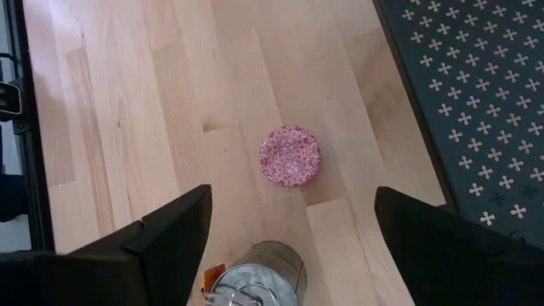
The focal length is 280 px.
claw alignment to the orange tag (meters; count right and down as positive):
[-0.061, 0.127]
the round patterned holder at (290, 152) camera distance (meters):
0.273
forward gap from the gripper tips along the gripper's axis to the orange tag (meters):
0.090
